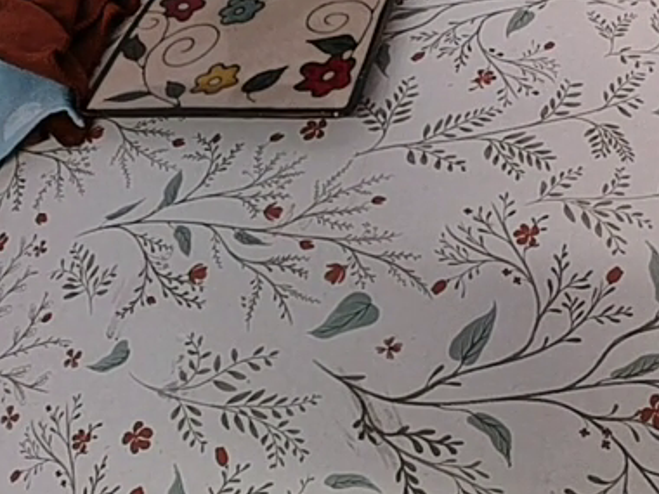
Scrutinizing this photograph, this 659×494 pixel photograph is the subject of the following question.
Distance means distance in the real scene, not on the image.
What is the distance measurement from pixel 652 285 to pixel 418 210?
12.3 cm

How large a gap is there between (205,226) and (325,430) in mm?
139

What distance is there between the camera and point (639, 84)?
30.8 centimetres

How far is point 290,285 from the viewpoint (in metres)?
0.296

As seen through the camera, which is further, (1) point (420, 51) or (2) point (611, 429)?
(1) point (420, 51)

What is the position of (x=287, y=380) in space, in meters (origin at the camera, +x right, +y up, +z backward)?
(-0.020, -0.062, -0.270)

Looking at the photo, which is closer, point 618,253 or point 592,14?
point 618,253

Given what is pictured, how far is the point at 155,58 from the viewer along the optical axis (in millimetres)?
413

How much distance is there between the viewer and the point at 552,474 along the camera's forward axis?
21.9 centimetres

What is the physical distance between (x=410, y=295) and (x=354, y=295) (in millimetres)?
27

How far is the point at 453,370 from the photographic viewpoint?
253mm

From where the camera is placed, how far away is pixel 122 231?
1.134 ft

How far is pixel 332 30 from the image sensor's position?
37.8cm

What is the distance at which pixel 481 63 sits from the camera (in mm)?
344

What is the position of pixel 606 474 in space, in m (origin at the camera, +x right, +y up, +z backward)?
(0.113, -0.093, -0.212)

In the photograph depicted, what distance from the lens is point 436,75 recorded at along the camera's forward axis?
0.348 metres

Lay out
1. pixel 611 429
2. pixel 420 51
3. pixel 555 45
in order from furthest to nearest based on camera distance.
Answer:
pixel 420 51, pixel 555 45, pixel 611 429

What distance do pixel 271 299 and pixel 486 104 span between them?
164 millimetres

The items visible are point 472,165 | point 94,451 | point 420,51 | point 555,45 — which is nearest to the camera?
point 94,451

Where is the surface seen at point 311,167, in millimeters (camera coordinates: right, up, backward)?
(-10, 45, -333)

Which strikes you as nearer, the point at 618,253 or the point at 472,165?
the point at 618,253

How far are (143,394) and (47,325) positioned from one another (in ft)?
0.288

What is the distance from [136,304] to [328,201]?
0.120 metres
